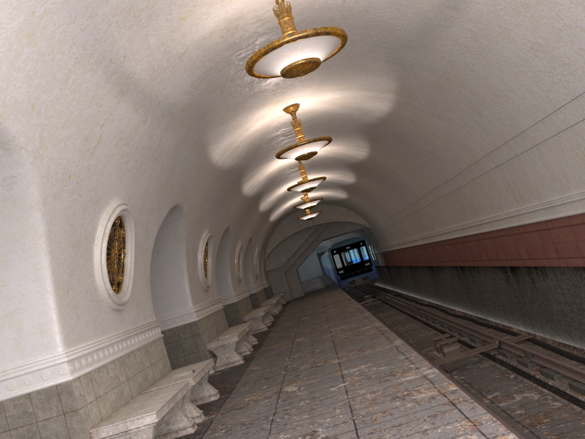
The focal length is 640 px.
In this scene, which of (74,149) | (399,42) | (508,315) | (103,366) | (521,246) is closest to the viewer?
(74,149)

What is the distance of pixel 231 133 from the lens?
413 inches

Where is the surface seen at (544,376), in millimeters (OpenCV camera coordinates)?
(3400, 2122, 8768)

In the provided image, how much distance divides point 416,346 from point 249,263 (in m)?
9.79

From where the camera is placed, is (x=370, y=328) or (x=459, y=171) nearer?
(x=370, y=328)

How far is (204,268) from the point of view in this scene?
13.1 meters

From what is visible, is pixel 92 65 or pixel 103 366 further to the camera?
pixel 103 366

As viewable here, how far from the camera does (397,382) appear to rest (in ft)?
20.4

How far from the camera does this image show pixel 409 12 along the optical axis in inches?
282

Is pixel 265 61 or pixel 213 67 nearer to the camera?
pixel 265 61

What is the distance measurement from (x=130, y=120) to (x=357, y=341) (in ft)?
17.0

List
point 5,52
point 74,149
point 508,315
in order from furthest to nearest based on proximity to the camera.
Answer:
point 508,315 → point 74,149 → point 5,52

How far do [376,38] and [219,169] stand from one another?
14.8 feet

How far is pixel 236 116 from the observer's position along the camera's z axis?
9867mm

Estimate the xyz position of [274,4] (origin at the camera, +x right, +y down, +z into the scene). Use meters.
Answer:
(-0.19, -2.23, 6.65)

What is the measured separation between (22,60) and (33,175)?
3.47ft

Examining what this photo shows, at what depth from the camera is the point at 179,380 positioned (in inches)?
285

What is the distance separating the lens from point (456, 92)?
29.6 feet

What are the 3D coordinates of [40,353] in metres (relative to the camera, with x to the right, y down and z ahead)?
(-2.19, 1.16, 5.47)

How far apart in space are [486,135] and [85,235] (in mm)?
6127

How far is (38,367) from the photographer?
5429mm

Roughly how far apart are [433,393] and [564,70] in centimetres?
357

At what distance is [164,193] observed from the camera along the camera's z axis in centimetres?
905
